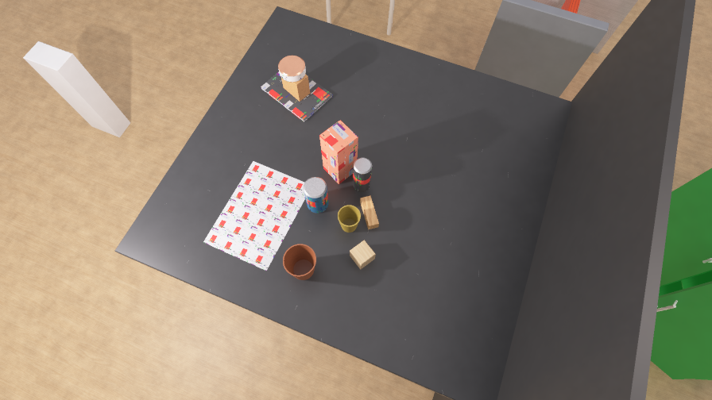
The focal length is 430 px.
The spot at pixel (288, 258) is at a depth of 1.2 m.
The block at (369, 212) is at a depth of 1.3 m.
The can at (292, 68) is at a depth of 1.3 m.
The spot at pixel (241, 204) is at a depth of 1.3 m.
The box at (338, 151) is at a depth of 1.2 m.
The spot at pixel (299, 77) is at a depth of 1.4 m.
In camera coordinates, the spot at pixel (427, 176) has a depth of 1.3 m.
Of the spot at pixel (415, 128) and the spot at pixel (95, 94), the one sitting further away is the spot at pixel (95, 94).
